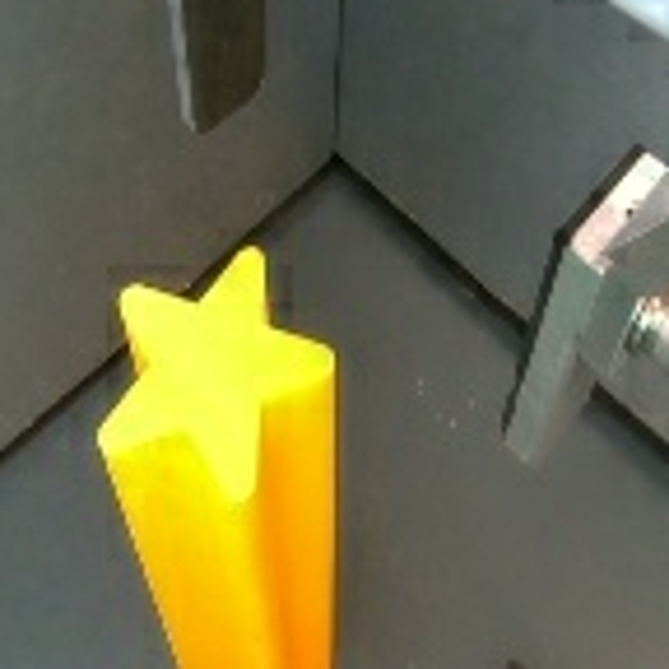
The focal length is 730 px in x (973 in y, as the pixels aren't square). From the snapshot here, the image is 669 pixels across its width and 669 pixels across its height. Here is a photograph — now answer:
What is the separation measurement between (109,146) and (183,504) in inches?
8.25

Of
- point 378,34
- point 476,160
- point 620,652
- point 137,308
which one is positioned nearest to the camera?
point 137,308

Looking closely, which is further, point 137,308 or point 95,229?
point 95,229

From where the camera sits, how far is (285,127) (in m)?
0.397

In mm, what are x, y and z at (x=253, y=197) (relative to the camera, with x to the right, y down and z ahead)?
(-43, -54, 387)

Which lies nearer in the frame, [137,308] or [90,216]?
[137,308]

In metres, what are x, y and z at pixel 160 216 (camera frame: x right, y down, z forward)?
(-0.086, -0.044, 0.358)

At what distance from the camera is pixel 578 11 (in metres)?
0.307

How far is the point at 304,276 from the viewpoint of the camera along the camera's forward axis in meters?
0.381

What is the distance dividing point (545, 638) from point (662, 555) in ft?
0.200

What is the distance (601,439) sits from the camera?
0.335m

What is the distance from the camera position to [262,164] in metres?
0.390

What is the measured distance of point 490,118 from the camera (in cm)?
34.7

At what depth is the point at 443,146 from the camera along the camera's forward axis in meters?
0.368

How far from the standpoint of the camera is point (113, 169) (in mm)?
345

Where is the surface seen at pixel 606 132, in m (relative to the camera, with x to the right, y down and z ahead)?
(0.114, -0.064, 0.311)

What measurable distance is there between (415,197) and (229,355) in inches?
9.27

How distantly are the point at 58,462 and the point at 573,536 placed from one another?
230 millimetres

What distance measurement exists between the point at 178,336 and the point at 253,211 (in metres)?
0.225

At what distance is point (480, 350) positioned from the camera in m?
0.359

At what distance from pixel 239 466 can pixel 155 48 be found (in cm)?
24.5

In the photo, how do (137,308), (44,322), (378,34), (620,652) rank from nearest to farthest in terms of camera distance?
(137,308) → (620,652) → (44,322) → (378,34)

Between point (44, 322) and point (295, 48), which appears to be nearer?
point (44, 322)
